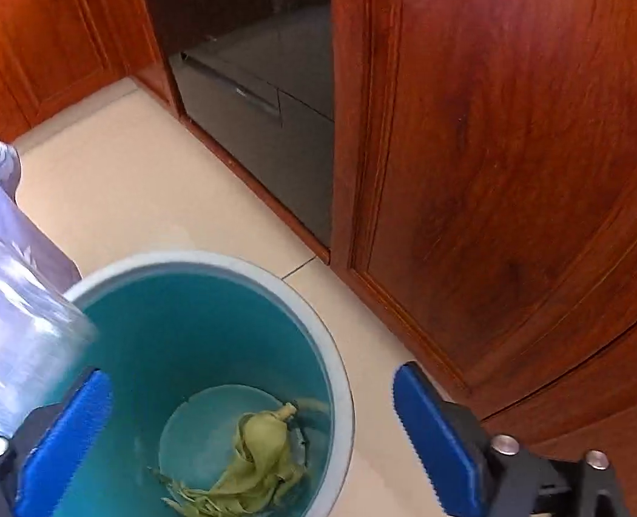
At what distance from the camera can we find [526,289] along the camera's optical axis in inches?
12.26

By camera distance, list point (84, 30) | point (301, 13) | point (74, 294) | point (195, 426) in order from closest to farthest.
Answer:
point (74, 294) < point (301, 13) < point (195, 426) < point (84, 30)

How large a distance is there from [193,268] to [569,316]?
1.046ft

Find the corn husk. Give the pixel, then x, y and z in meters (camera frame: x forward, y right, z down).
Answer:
[251, 474], at (0.344, -0.063, 0.229)

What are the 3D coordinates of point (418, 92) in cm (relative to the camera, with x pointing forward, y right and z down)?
(29.5, 9.2, -14.3)

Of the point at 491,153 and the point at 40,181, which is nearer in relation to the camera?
the point at 491,153

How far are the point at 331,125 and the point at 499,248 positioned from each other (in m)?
0.24

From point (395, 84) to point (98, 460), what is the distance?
43.8 centimetres

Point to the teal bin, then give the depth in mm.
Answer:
(336, 362), 207 mm

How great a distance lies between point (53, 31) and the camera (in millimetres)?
826

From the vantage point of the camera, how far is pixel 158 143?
1.00m

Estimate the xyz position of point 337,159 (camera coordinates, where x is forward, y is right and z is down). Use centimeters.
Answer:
(44.9, 2.6, -12.2)

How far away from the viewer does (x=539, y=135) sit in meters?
0.22

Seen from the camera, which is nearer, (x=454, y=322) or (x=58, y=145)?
(x=454, y=322)

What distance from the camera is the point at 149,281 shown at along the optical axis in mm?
253

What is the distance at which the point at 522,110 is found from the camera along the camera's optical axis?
225mm

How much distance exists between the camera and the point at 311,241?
26.78 inches

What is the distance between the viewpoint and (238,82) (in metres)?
0.55

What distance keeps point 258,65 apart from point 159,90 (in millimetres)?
615
